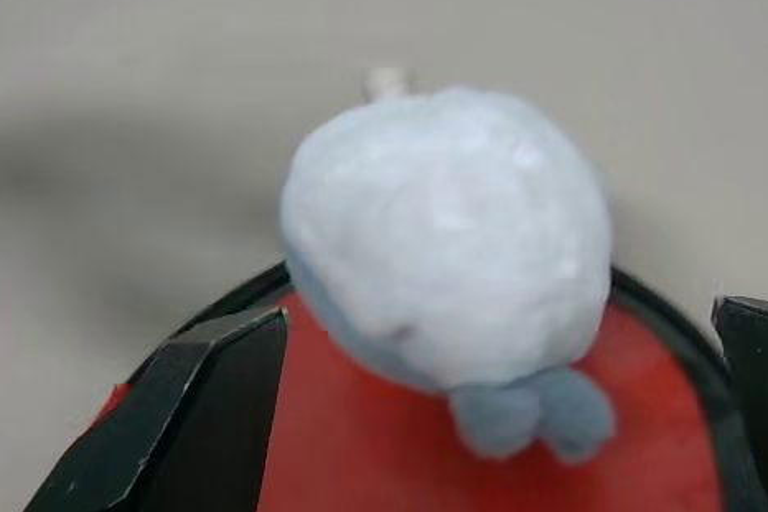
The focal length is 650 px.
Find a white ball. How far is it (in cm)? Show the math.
Position in the image: (445, 214)
Endpoints: (305, 261), (608, 216)
Size in the image = √((608 − 305)² + (261 − 216)²) = 306 px
Physical size ≈ 6.7 cm
Distance = focal length × physical size ÷ size in the image = 650 × 6.7 ÷ 306 = 14.2 cm
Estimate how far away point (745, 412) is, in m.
0.095
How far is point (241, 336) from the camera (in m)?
0.084
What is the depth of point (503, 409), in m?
0.134
